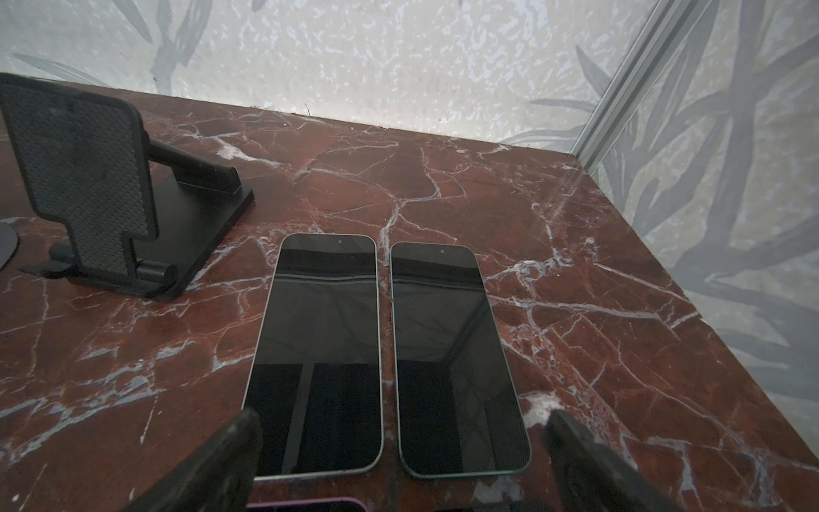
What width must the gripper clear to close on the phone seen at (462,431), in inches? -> 2.8 in.
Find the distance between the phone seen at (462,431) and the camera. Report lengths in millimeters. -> 154 mm.
